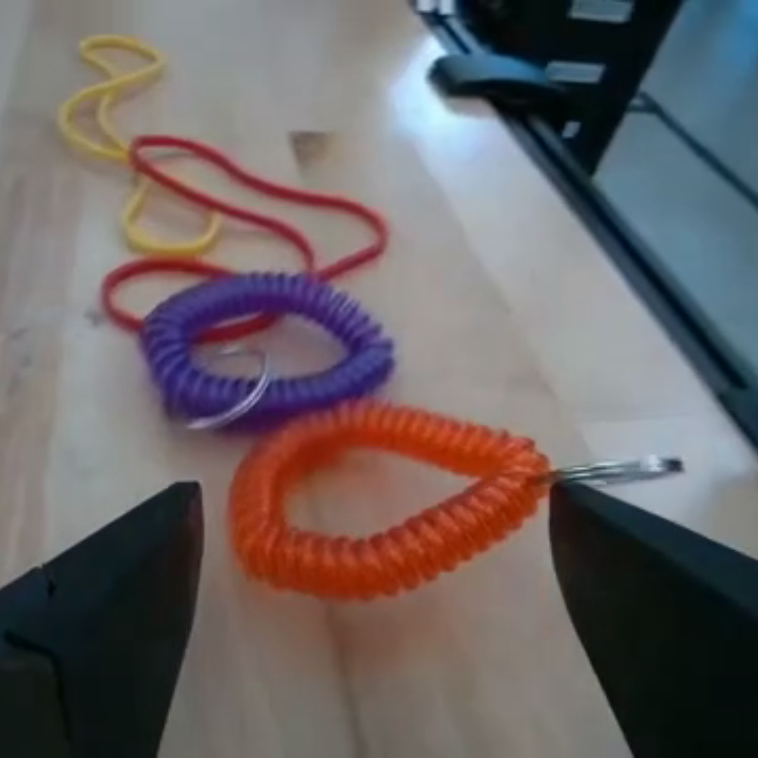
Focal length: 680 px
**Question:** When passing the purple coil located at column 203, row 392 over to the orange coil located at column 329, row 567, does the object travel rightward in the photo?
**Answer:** yes

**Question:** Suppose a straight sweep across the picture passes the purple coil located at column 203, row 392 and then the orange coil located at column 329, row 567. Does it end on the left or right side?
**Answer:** right

